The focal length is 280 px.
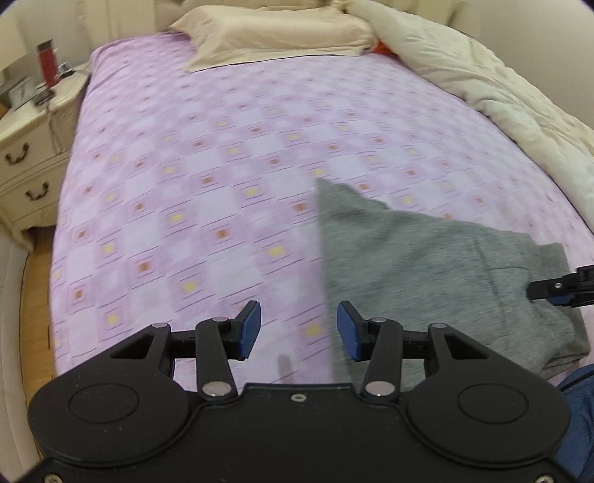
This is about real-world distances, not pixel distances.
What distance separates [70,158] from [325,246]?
0.460 meters

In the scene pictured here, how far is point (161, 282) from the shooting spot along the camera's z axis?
9.42 inches

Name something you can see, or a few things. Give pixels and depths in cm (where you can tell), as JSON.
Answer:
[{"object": "bedspread", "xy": [204, 167], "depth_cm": 32.4}, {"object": "red bottle", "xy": [46, 62]}, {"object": "bunched cream duvet", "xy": [501, 97], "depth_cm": 56.6}, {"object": "pants", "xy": [426, 268]}, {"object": "cream nightstand", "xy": [26, 148]}]

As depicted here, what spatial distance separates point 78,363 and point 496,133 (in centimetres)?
92.3

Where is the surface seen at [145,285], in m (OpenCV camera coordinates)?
(-0.150, 0.035, 0.237)

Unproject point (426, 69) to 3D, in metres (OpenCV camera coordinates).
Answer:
(0.394, -0.569, 0.676)

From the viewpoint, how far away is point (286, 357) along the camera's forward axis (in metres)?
0.207

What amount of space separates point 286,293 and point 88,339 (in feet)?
0.669

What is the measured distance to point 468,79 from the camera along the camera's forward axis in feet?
2.004

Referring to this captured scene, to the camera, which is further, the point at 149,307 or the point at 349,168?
the point at 349,168

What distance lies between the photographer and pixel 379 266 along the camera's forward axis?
25.2 cm

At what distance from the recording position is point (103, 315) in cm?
21.6

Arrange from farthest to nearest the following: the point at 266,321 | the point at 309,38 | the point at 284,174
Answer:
the point at 309,38 → the point at 284,174 → the point at 266,321

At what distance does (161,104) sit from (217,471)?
0.557 m

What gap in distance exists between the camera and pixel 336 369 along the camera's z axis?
0.667 feet

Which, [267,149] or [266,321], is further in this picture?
[267,149]

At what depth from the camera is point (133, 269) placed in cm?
24.4

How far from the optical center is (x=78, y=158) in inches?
13.18
